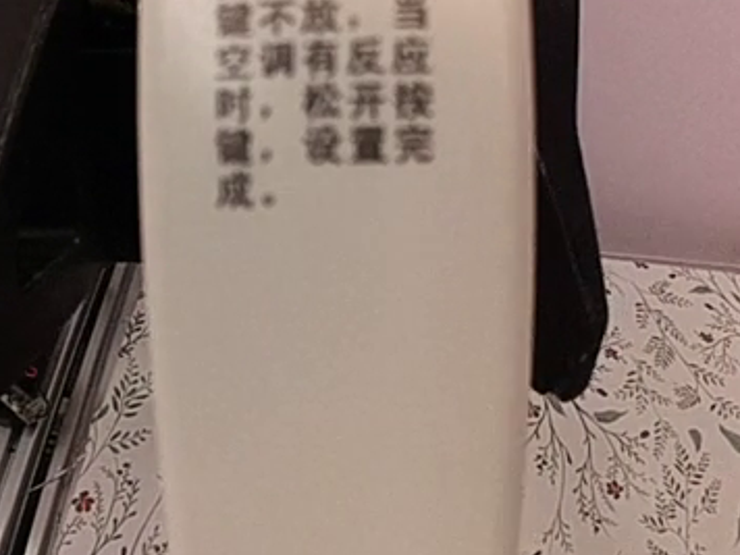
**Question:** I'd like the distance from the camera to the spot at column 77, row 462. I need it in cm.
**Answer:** 43.1 centimetres

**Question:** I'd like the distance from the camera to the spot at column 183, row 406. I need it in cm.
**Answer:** 5.1 centimetres

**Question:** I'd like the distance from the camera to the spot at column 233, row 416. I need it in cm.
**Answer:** 5.2 centimetres

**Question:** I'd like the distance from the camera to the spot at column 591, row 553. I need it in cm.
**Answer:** 44.4 centimetres

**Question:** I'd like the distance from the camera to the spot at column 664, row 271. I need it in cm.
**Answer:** 68.4 centimetres

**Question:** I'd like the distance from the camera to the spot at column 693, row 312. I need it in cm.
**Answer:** 64.2 centimetres

